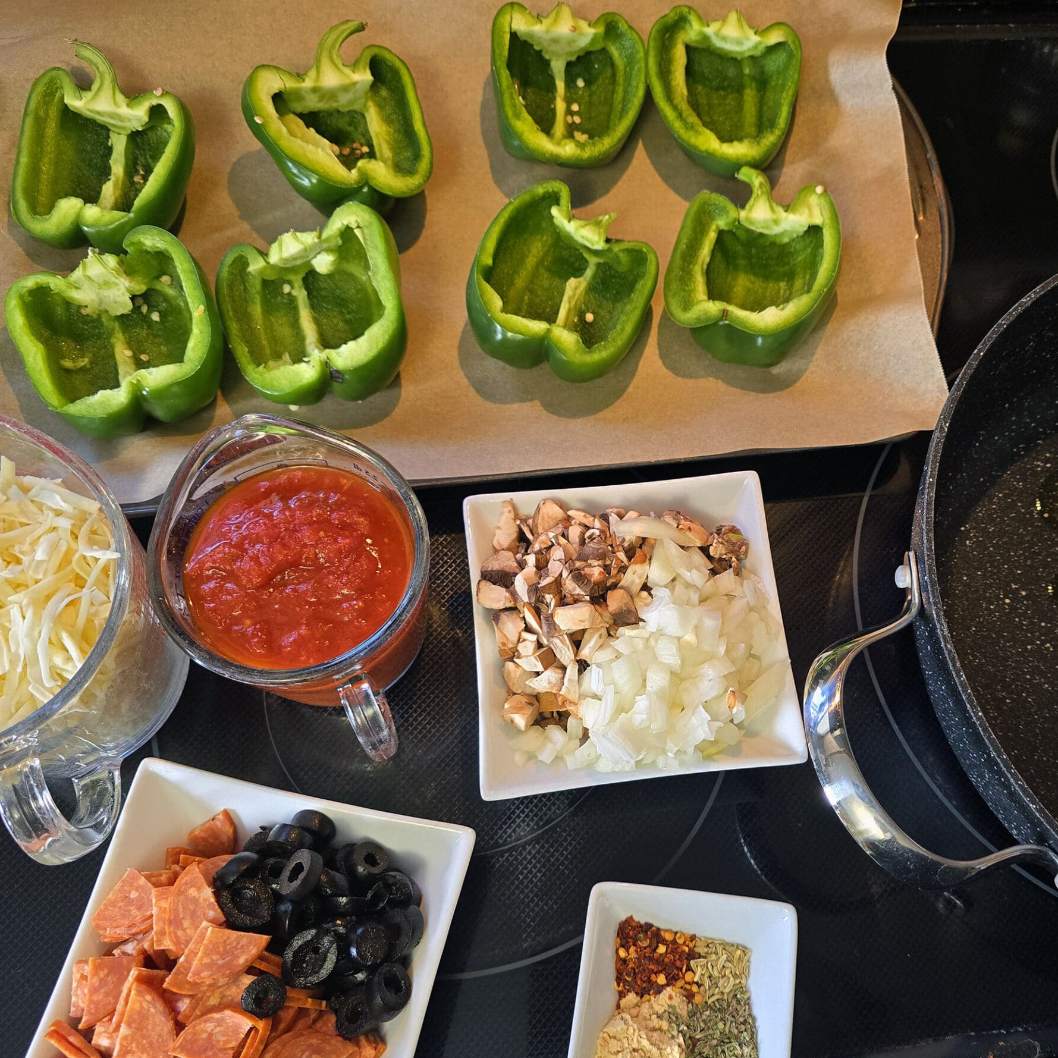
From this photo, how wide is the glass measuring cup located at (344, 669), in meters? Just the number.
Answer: 0.11
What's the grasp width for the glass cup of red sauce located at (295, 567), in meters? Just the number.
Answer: 0.11
